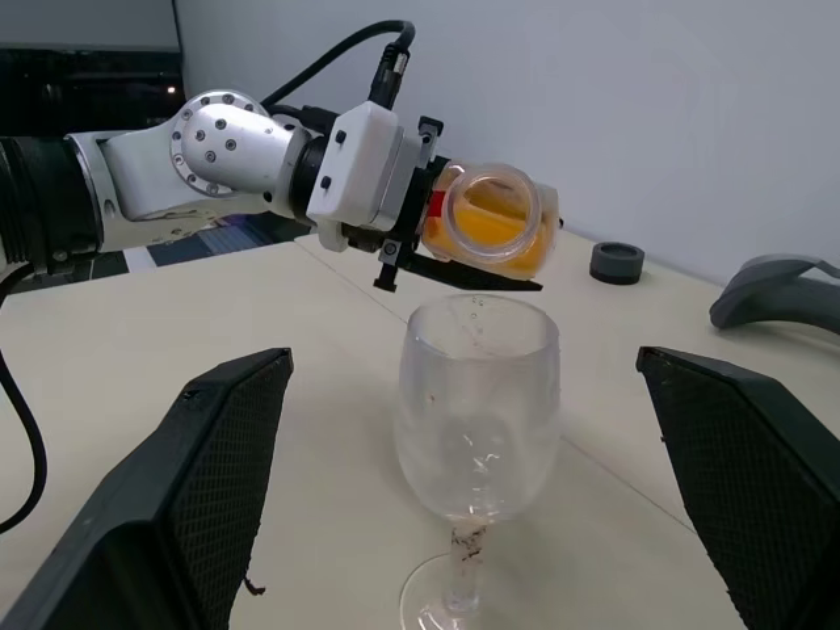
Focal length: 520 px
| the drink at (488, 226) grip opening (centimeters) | 6 |
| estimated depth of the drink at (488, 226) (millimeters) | 227 |
